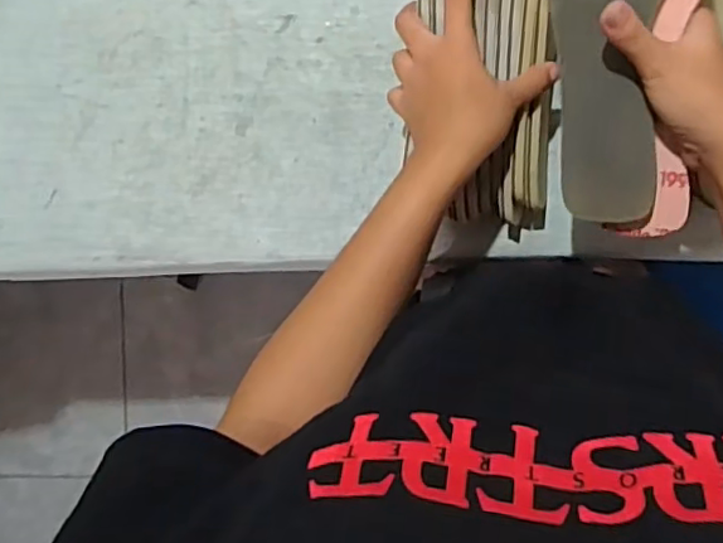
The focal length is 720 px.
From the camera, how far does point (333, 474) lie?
23.4cm

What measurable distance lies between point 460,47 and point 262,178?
0.212m

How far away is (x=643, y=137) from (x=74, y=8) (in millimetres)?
484

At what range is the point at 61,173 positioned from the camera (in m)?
0.628

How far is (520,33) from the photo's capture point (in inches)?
19.10

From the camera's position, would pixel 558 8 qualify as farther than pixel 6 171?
No

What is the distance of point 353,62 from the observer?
58.7 cm

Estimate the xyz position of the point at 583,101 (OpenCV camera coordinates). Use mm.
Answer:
(132, -101, 413)

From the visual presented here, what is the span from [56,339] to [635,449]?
4.582 feet

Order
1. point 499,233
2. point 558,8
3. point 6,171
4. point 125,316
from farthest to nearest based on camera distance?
point 125,316
point 6,171
point 499,233
point 558,8

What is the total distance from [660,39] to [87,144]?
46.0 cm

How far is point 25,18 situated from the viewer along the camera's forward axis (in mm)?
638

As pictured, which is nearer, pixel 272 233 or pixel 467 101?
pixel 467 101

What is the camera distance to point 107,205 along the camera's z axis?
0.621 meters

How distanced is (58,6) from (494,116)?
1.322 ft

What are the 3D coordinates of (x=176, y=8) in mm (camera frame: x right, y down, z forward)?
(-151, -220, 611)

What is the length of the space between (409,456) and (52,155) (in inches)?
19.99

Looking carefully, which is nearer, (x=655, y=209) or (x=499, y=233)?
(x=655, y=209)

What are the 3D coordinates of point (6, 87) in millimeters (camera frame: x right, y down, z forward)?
(-298, -157, 637)

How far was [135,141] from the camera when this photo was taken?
2.026ft

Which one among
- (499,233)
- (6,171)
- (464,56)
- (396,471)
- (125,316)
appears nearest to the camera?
(396,471)

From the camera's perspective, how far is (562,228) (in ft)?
1.829

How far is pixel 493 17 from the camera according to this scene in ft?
1.595
